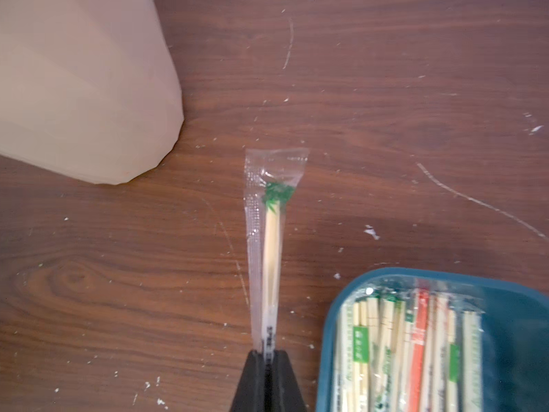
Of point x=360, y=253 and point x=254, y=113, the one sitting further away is point x=254, y=113.
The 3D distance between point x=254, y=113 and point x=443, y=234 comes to 8.9 in.
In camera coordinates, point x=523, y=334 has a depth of 6.6 in.
